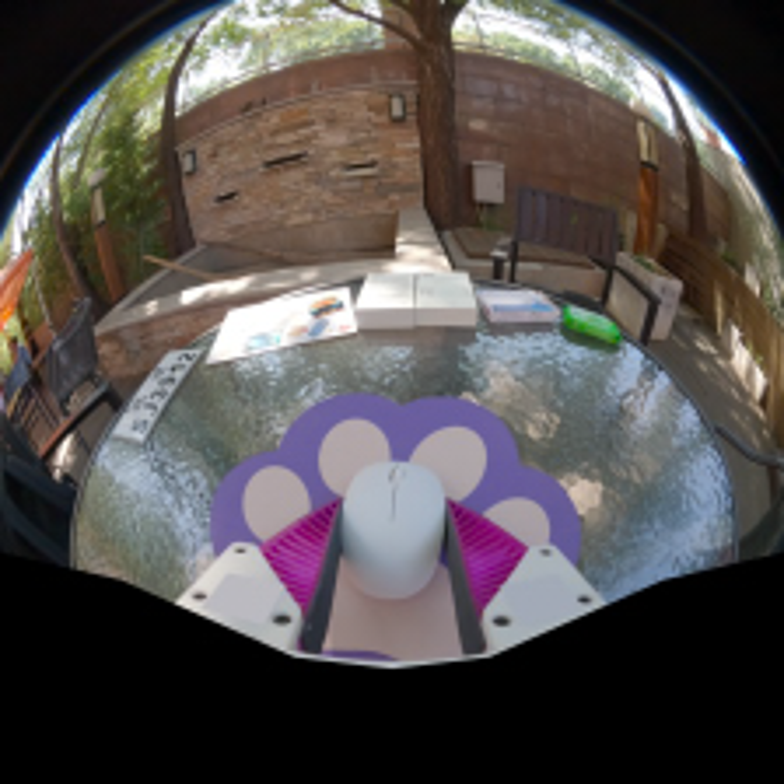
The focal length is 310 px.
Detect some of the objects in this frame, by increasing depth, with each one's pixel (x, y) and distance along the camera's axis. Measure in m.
- green plastic case: [593, 323]; 0.340 m
- white box: [442, 299]; 0.378 m
- white box: [498, 306]; 0.379 m
- white box: [386, 299]; 0.382 m
- dark wooden bench: [544, 222]; 1.024 m
- gray electrical box: [488, 176]; 2.323 m
- tree: [183, 236]; 2.599 m

